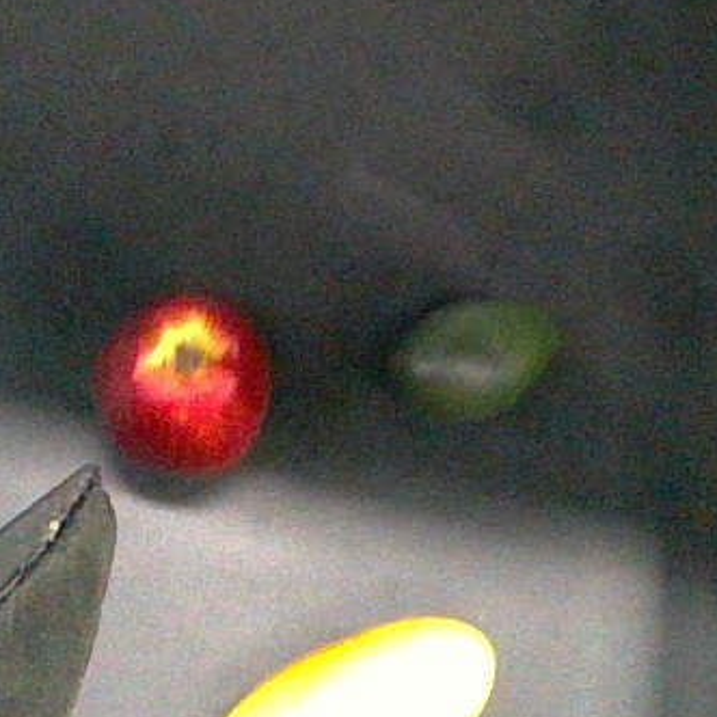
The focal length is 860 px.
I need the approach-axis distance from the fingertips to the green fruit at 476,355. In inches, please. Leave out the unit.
9.8

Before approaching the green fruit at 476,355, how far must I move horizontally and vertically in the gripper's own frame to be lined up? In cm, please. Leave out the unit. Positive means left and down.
[-3.5, 14.9]

